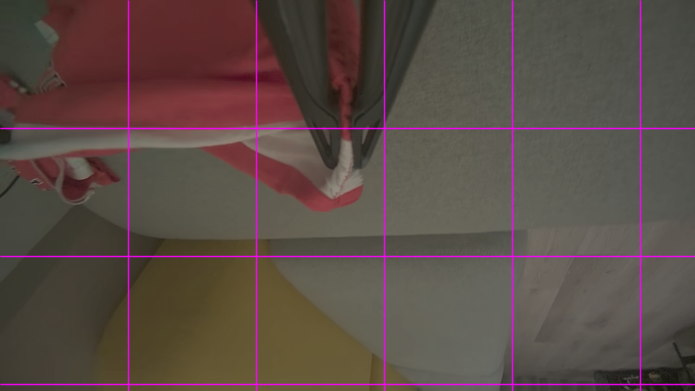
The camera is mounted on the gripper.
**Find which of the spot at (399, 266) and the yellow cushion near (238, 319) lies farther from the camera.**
the yellow cushion near (238, 319)

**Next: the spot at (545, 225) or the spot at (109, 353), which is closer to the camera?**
the spot at (545, 225)

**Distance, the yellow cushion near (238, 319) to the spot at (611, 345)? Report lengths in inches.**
91 in

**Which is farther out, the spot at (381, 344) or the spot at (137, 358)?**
the spot at (381, 344)

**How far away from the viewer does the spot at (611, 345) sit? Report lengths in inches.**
63 in

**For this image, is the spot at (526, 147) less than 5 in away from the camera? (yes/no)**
no

